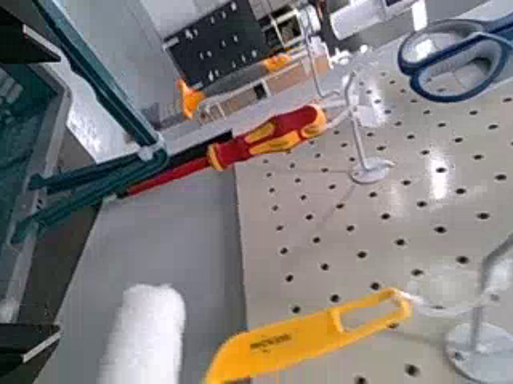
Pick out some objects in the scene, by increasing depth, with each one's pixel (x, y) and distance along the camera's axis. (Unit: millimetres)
yellow plastic tool: [281, 344]; 164 mm
white cylindrical roll: [145, 340]; 176 mm
metal pegboard hook: [369, 170]; 322 mm
yellow plastic tool: [279, 61]; 416 mm
yellow plastic tool: [191, 98]; 448 mm
black perforated panel: [228, 39]; 4180 mm

